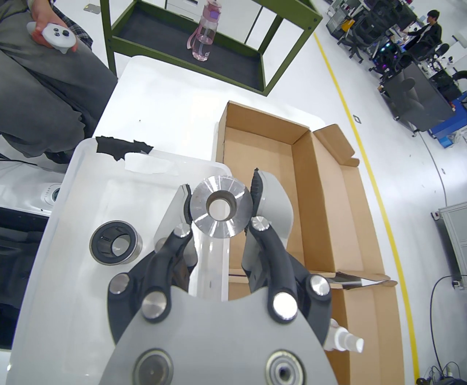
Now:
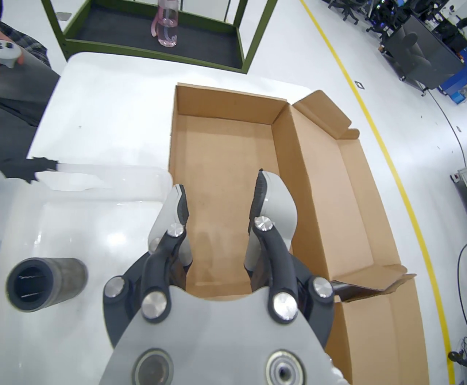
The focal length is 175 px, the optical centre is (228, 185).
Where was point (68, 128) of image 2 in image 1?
[129, 120]
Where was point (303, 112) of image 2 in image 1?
[319, 139]
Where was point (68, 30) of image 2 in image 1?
[114, 27]
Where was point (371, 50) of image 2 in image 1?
[371, 89]
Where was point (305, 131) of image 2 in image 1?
[320, 155]
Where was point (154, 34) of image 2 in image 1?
[188, 47]
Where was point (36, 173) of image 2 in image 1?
[127, 153]
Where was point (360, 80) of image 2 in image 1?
[358, 114]
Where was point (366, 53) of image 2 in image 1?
[366, 91]
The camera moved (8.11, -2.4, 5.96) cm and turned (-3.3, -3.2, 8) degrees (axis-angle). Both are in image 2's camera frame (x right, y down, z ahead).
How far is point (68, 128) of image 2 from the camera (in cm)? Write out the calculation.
In image 1: (129, 120)
Lens distortion: too large to triangulate
Depth by eye ≈ 29.1 cm
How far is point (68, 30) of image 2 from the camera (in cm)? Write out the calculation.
In image 1: (114, 27)
Lens distortion: too large to triangulate
Depth by eye ≈ 54.0 cm
